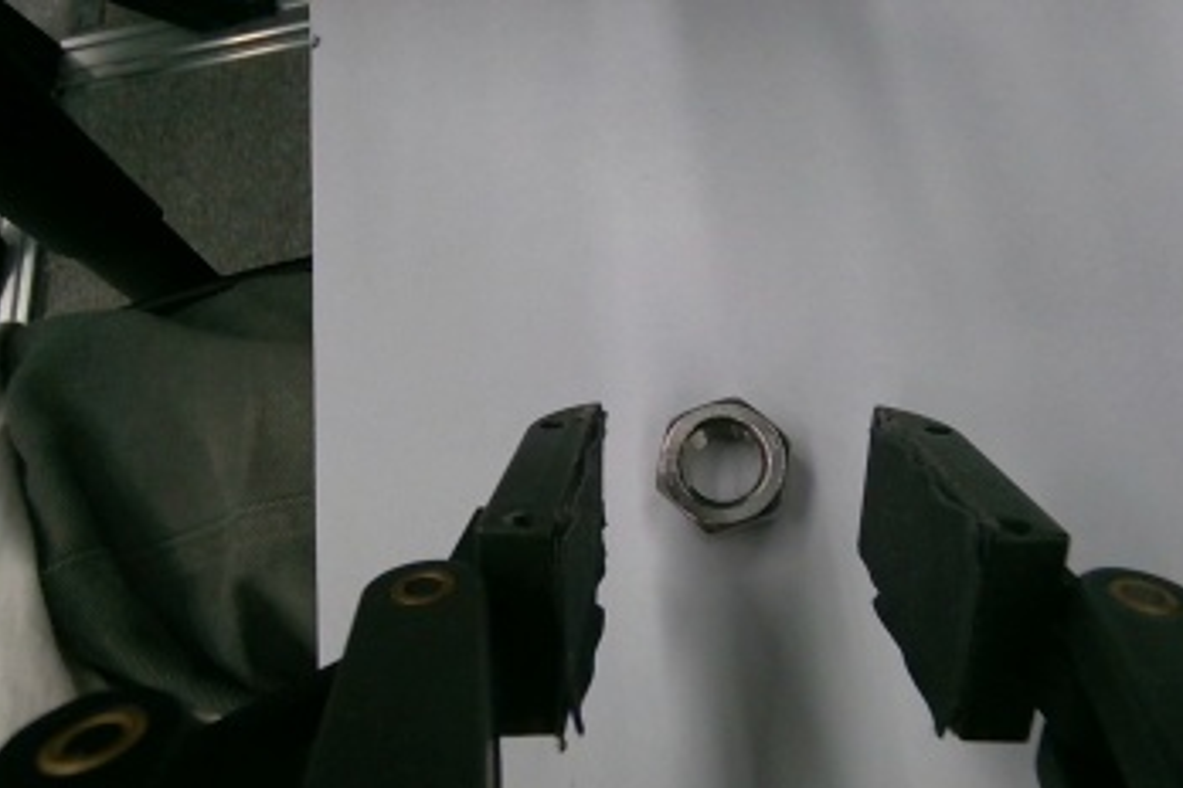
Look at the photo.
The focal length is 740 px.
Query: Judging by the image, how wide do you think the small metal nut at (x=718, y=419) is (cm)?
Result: 2.2
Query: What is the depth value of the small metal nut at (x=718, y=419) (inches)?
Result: 4.9
